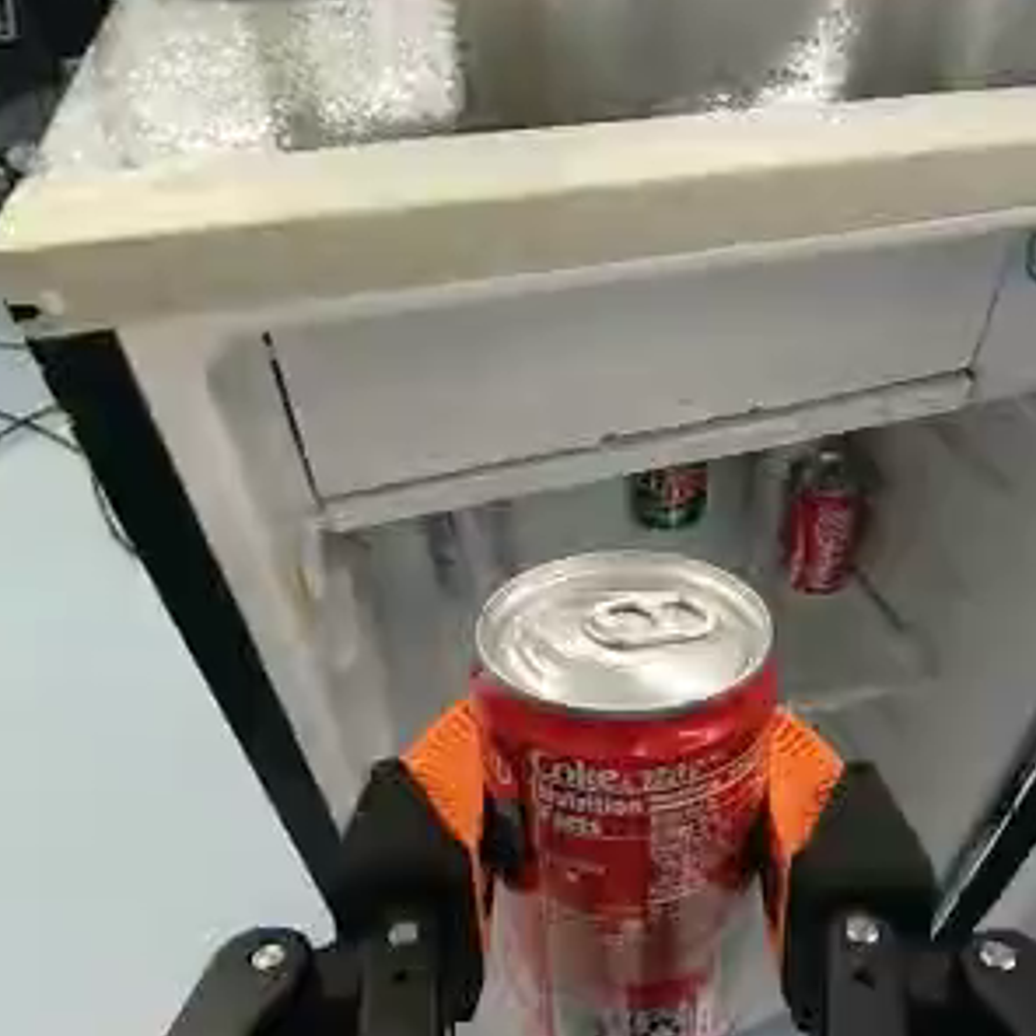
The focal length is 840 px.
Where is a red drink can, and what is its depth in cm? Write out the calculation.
Position in the image: (624, 810)
Opposite edges: (502, 817), (757, 817)
Apparent size = 757 - 502 = 255 px
Real size: about 4.9 cm
Distance from the camera = focal length * real size / apparent size = 840 * 4.9 / 255 = 16.1 cm
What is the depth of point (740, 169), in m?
0.230
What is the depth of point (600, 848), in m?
0.155
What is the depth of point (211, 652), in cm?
28.0
